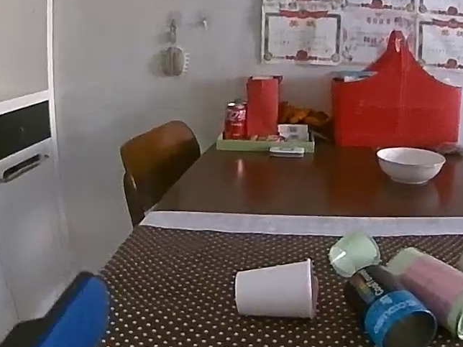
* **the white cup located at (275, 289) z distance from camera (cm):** 48.7
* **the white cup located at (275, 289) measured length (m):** 0.095
